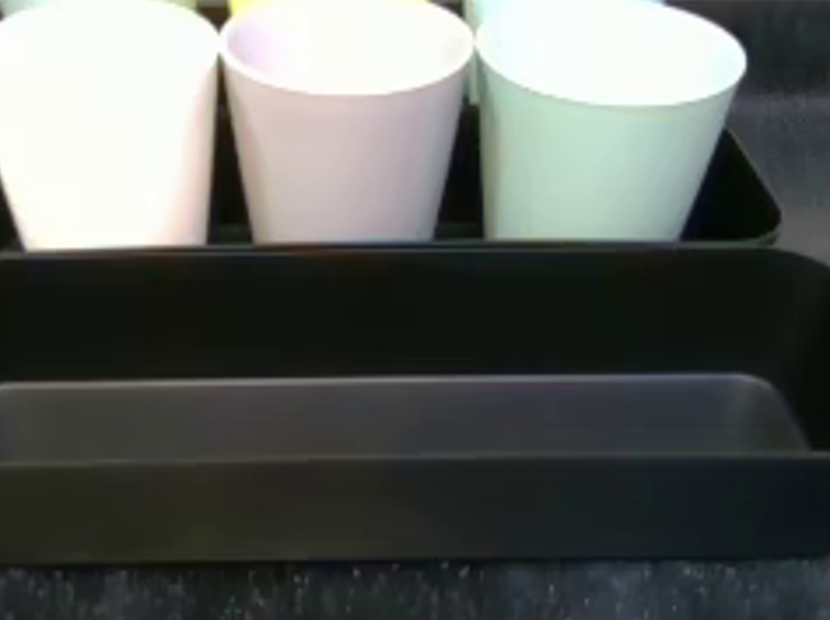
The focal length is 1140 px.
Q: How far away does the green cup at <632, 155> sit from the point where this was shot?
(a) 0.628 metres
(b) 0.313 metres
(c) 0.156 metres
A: (b) 0.313 metres
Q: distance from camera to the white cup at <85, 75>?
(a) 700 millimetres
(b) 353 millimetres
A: (b) 353 millimetres
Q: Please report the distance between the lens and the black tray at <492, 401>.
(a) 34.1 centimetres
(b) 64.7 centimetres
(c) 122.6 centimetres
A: (a) 34.1 centimetres
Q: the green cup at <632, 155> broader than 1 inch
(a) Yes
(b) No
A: (a) Yes
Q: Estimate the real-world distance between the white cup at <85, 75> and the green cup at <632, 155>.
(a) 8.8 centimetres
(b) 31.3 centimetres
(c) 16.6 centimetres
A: (c) 16.6 centimetres
